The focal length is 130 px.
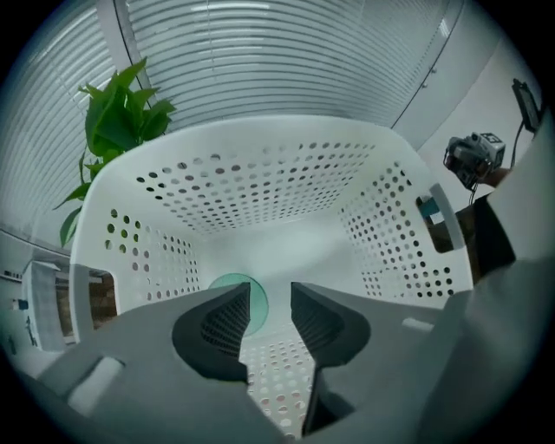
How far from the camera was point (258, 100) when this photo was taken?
30.8 centimetres

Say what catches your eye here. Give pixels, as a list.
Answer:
- pale green cup (257, 305)
- white perforated basket (260, 195)

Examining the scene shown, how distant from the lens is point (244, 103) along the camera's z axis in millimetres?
305
